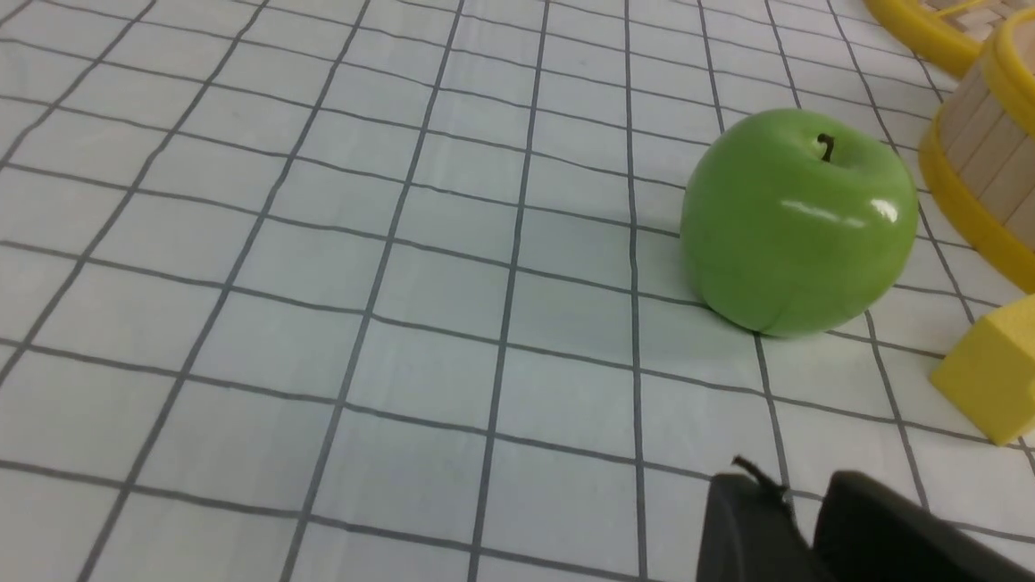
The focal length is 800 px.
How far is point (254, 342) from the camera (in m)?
0.256
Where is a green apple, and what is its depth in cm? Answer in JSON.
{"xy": [798, 208], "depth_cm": 25.9}
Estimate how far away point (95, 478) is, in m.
0.216
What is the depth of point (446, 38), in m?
0.414
